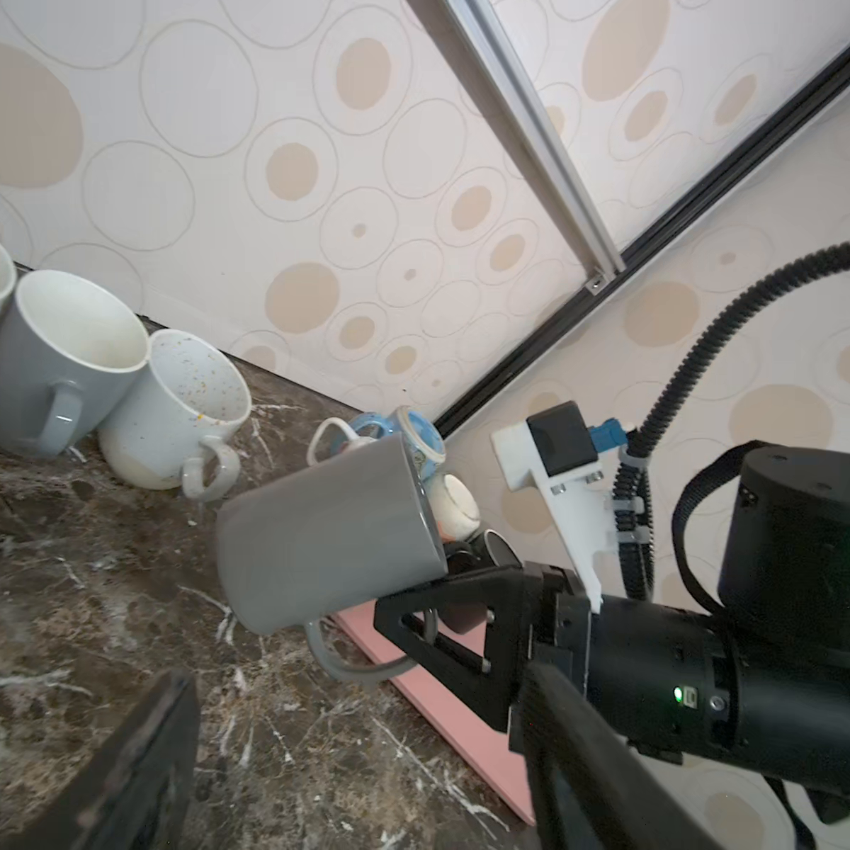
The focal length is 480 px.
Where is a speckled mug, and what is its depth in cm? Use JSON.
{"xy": [175, 411], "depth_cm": 33.0}
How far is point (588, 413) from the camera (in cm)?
80.3
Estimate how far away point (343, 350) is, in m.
0.737
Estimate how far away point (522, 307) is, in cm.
81.1
